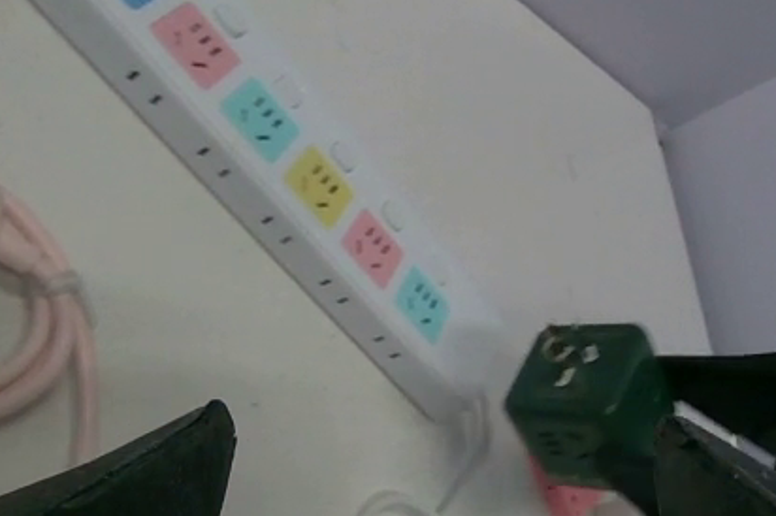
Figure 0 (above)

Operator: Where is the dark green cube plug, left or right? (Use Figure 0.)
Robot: right
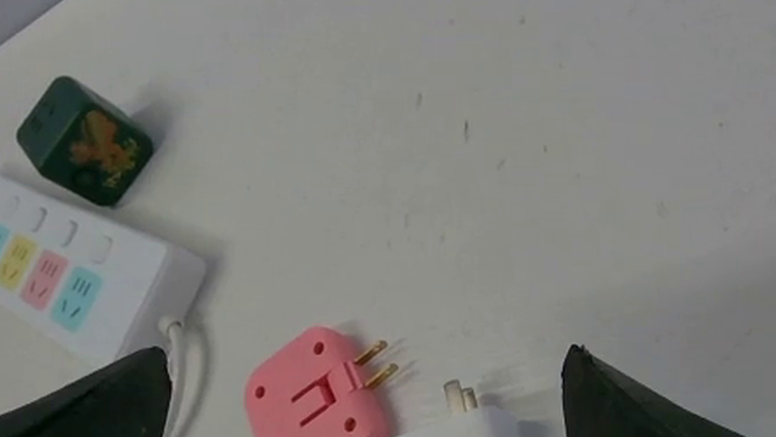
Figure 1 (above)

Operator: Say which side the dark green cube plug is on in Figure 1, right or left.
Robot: left
